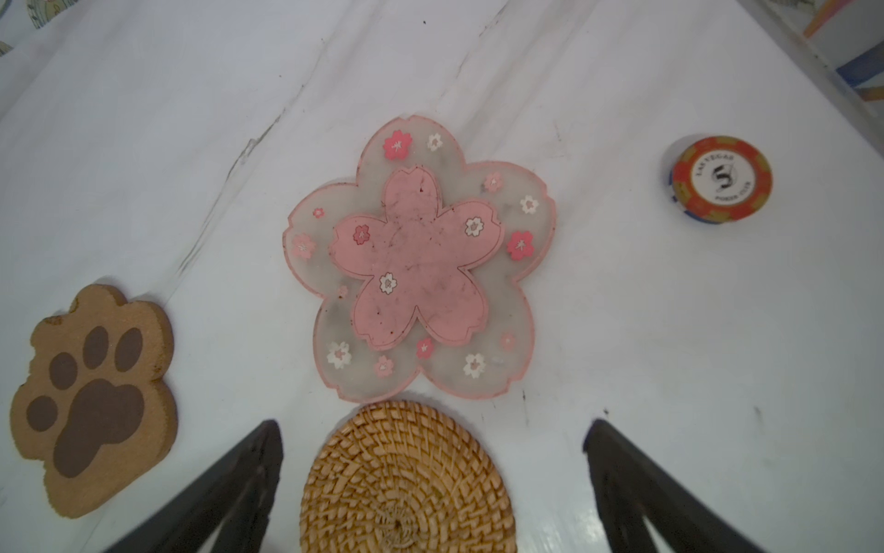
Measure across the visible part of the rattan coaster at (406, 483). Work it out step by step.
Real size ≈ 9.9 cm
Opposite edges: (308, 475), (500, 475)
Apparent size = 500 − 308 = 192 px
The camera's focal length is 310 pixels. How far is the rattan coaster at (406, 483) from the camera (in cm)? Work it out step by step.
Depth = focal length × real size / apparent size = 310 × 9.9 / 192 = 16.0 cm
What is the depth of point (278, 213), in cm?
19.6
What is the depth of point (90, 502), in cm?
18.1
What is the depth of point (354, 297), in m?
0.179
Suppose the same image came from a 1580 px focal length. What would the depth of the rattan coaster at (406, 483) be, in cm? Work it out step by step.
Depth = focal length × real size / apparent size = 1580 × 9.9 / 192 = 81.5 cm
